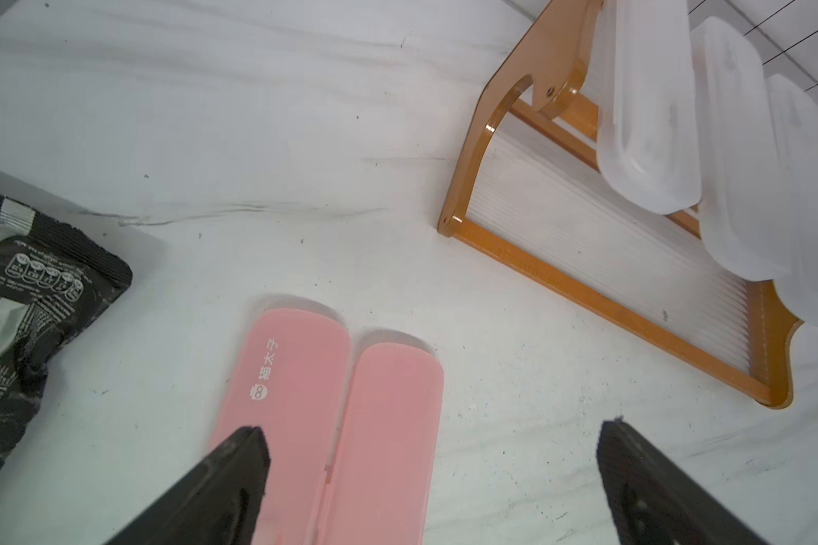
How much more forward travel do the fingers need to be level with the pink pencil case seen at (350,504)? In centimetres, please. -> 8.6 centimeters in the pointing direction.
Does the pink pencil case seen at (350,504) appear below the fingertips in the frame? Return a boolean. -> True.
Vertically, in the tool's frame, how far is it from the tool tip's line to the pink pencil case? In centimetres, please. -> 19.2 centimeters down in the wrist view.
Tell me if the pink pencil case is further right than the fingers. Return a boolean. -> False
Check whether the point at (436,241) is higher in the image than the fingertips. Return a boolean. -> True.
